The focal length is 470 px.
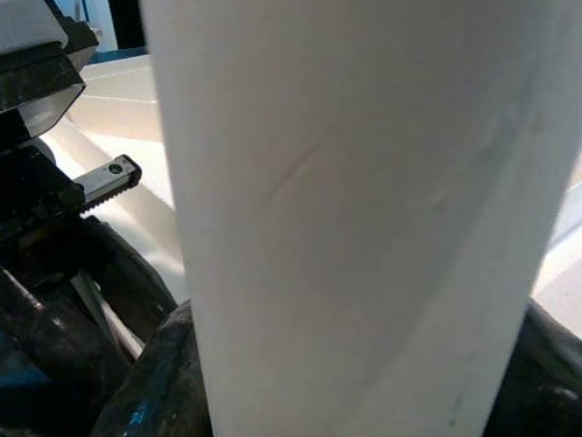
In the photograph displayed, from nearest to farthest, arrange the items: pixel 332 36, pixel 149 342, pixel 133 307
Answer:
pixel 332 36, pixel 149 342, pixel 133 307

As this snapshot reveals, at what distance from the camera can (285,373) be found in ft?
0.17

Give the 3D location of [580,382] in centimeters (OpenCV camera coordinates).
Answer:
(3.5, 2.0, 5.7)

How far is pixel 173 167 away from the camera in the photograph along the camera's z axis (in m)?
0.06

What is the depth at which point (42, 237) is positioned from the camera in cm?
14.3

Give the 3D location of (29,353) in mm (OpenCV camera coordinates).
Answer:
(-77, 39, 134)

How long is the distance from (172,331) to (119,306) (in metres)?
0.10

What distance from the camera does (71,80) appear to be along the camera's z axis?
0.12 m

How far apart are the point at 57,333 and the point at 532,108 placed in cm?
13.4

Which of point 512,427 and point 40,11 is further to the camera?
point 40,11

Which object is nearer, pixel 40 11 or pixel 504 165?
pixel 504 165

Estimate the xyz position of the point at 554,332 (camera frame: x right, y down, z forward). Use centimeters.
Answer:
(3.6, 1.6, 6.5)

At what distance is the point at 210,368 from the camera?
57mm

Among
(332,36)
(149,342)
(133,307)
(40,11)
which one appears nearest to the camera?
(332,36)

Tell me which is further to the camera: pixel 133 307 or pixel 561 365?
pixel 133 307

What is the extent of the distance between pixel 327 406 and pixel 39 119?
0.385 ft

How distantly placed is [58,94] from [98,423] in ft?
0.29

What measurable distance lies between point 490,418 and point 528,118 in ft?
0.13

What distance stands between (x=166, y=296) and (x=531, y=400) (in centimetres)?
13.0

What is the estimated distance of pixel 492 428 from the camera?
0.199 feet

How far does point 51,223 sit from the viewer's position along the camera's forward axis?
14.0cm

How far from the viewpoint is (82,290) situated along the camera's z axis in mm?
159

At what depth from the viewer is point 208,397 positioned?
6.0 centimetres
